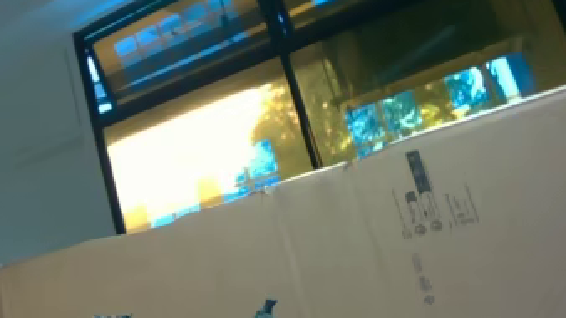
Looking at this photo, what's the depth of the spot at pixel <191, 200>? Around 3162 millimetres.
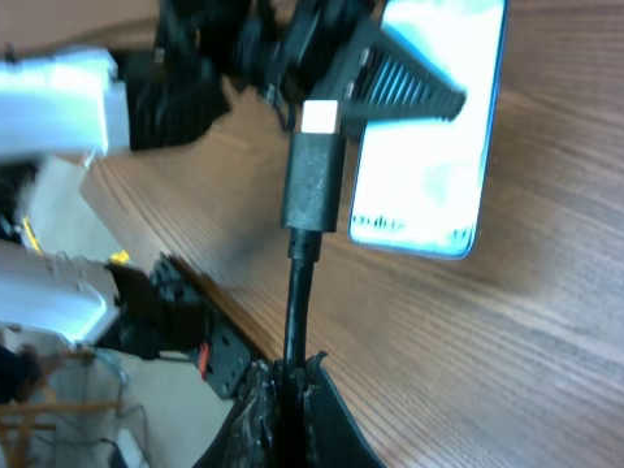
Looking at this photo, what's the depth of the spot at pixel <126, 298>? Around 405 millimetres.
